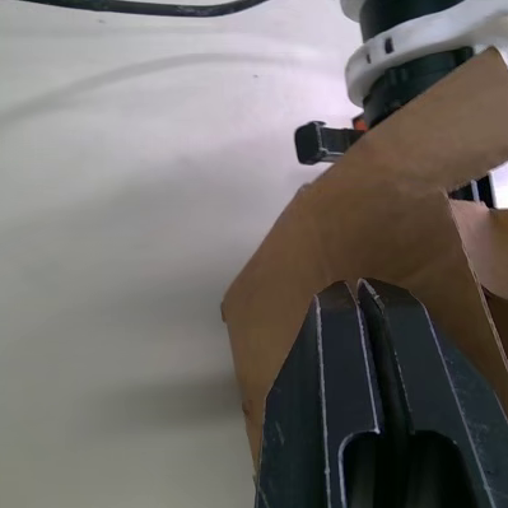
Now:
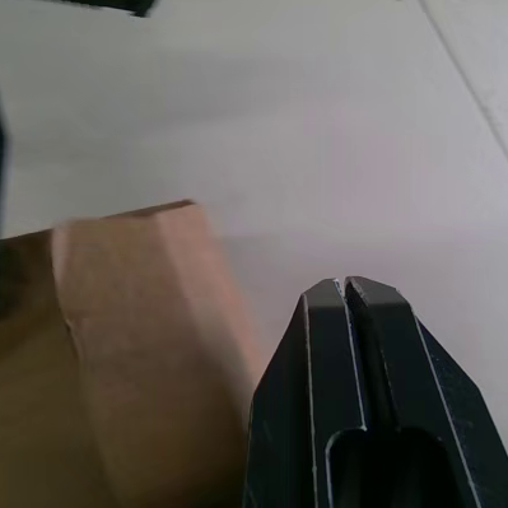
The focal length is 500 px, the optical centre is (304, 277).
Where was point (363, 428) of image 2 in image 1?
on the gripper
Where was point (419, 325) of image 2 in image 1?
on the gripper
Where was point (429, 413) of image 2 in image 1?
on the gripper
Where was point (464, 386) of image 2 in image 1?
on the gripper
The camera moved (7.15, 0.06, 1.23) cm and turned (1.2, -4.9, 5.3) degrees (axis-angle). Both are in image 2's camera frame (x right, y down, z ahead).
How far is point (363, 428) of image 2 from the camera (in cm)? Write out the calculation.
In image 1: it moves with the camera, so can't triangulate
Depth by eye ~ 6.0 cm
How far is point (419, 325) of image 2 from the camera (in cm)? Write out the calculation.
In image 1: it moves with the camera, so can't triangulate
Depth by eye ~ 7.3 cm
